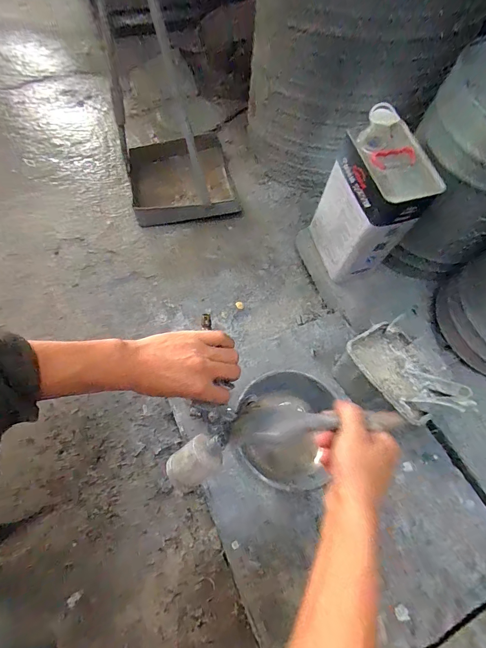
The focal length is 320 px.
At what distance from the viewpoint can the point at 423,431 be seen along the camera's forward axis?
1.806 ft

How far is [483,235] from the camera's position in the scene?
55.6 cm

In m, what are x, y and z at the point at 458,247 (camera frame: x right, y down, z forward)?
(0.399, -0.141, 0.588)

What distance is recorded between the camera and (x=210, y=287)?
0.763 m

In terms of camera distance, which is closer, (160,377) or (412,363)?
(160,377)

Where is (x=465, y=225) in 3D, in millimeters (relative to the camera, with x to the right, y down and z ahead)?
(389, -172, 555)

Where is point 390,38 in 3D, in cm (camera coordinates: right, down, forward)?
(26.2, -50.6, 56.3)

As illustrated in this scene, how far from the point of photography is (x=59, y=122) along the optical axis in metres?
0.977

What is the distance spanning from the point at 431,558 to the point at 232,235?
753mm

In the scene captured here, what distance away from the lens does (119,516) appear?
53.0cm

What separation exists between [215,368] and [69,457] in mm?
411

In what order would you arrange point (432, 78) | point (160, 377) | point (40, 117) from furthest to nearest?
point (40, 117)
point (432, 78)
point (160, 377)

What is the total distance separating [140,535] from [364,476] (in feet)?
1.354

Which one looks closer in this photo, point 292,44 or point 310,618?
point 310,618

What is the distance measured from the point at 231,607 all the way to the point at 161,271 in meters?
0.652

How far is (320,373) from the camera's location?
600 millimetres

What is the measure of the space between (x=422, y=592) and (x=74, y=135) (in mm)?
1324

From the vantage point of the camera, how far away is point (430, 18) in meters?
0.547

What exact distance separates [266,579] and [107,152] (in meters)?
1.105

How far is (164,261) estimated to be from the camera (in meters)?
0.787

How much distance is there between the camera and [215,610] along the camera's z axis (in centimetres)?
46.8

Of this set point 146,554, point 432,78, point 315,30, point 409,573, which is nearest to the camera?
point 409,573

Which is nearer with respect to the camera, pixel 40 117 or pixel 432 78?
pixel 432 78
